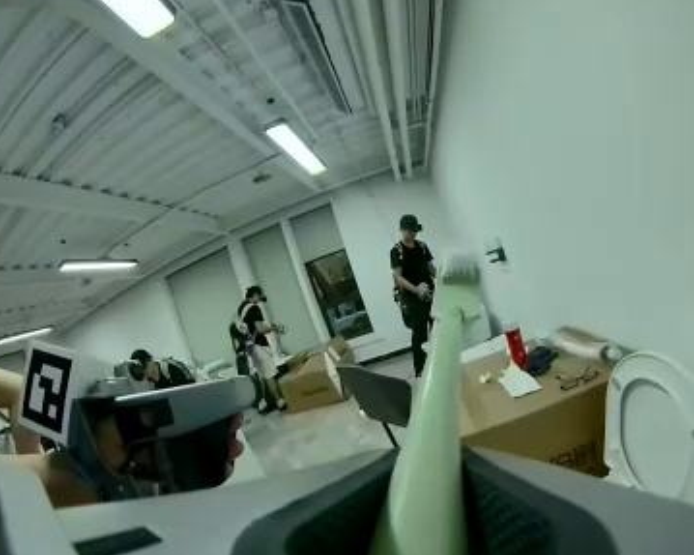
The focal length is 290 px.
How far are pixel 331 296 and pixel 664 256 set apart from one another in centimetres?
407.4

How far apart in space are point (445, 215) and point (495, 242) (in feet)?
6.20

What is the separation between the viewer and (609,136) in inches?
21.85

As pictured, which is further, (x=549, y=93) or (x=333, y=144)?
(x=333, y=144)

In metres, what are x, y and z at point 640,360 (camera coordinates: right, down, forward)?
(0.594, 0.170, 0.391)

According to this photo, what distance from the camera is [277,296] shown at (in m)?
4.56

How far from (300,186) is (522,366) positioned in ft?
12.78

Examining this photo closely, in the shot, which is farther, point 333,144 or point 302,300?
point 302,300

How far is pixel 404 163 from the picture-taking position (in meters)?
3.60

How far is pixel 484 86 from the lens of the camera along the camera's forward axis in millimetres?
1289

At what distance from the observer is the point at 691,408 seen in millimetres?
243

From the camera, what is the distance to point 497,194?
1607mm

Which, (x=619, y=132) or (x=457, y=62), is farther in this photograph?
(x=457, y=62)

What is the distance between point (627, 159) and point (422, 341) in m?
2.59

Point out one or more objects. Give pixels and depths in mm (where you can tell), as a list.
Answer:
- brush handle (416, 511)
- toilet (679, 432): 269 mm

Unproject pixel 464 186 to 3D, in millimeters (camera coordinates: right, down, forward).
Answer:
(959, -791, 2292)

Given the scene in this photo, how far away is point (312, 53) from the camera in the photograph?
1744mm

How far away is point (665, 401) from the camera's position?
0.32 metres
